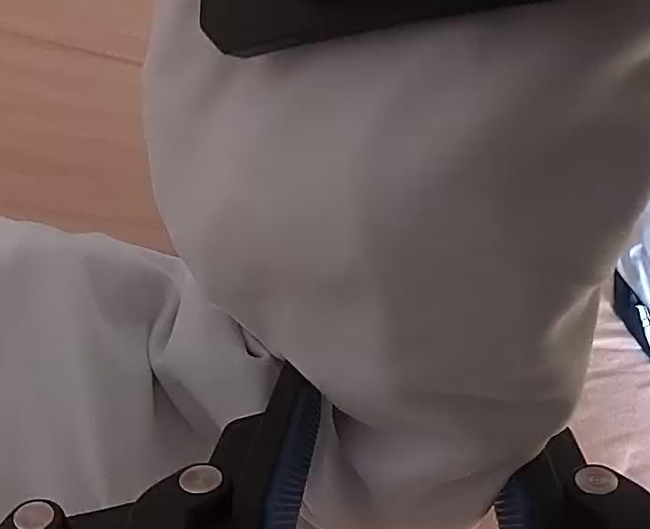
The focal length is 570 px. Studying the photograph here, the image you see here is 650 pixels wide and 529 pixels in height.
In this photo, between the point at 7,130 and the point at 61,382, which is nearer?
the point at 61,382

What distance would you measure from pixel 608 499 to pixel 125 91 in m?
0.282

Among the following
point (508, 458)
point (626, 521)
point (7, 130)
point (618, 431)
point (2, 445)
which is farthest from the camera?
point (618, 431)

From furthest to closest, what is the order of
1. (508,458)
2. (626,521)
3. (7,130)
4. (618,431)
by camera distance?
(618,431)
(7,130)
(508,458)
(626,521)

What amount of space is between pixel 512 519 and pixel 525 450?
0.043 feet

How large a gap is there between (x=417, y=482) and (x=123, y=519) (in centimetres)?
5.1

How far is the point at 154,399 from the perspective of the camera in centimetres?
16.7

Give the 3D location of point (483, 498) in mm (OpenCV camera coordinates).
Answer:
(27, 43, 95)

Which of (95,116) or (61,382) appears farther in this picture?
(95,116)

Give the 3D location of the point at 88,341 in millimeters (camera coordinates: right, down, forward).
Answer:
(-73, 24, 166)

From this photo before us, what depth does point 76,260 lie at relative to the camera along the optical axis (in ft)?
0.584

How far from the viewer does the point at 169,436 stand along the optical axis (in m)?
0.164

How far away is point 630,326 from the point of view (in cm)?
37.2

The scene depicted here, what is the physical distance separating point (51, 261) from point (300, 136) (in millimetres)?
132

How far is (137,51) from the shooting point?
11.92 inches

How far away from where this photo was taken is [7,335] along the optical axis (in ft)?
0.505

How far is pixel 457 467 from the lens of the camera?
0.091 m

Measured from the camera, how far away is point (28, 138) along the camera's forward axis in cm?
22.9

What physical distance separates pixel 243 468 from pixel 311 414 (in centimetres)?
2.1

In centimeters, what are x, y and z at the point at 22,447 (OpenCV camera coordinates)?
(-8.6, 5.2, 14.0)

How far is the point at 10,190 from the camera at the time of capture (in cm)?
21.0

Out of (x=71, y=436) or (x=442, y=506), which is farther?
(x=71, y=436)

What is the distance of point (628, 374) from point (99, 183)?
34.3cm
